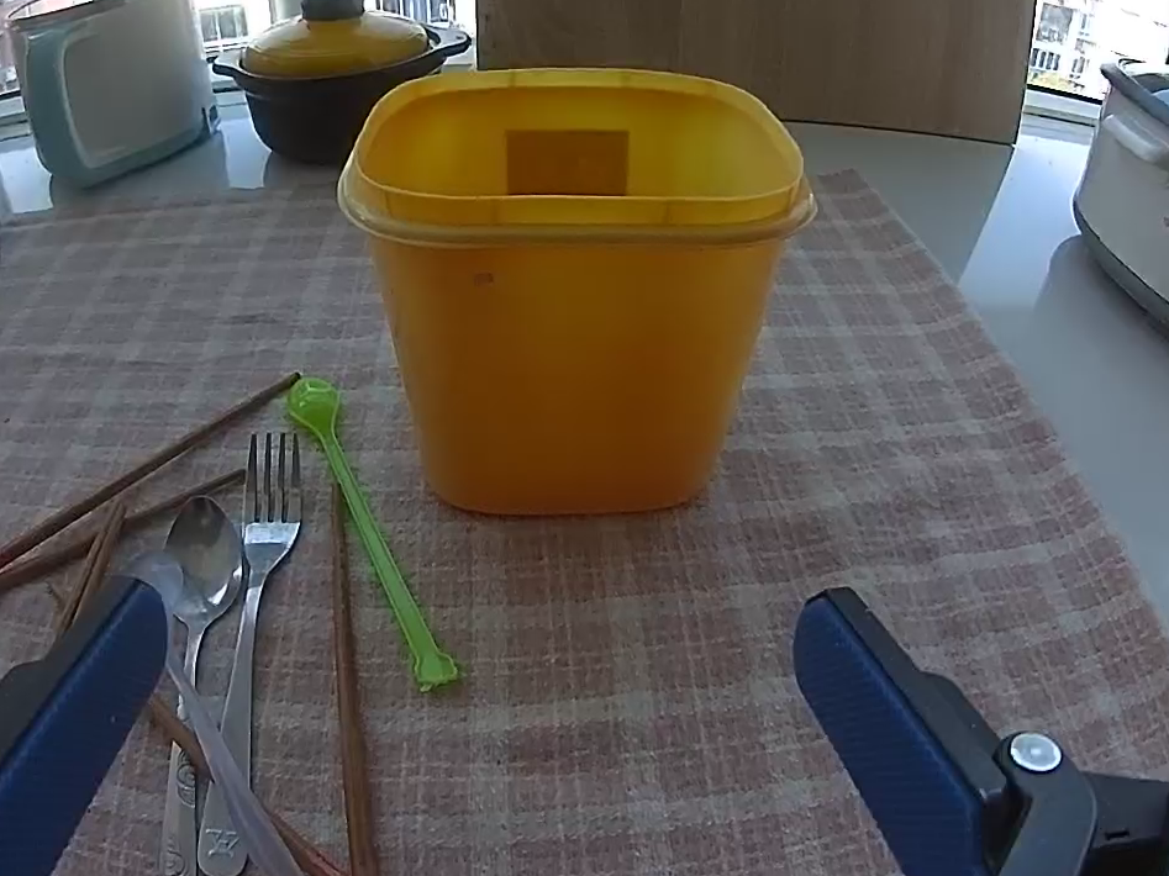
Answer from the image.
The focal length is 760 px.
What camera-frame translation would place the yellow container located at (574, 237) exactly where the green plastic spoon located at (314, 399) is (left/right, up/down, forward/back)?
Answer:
Left: 10.0 centimeters; down: 5.0 centimeters; forward: 14.9 centimeters.
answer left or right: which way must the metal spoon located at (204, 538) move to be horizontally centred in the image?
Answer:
Right.
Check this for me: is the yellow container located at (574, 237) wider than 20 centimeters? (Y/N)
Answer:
N.
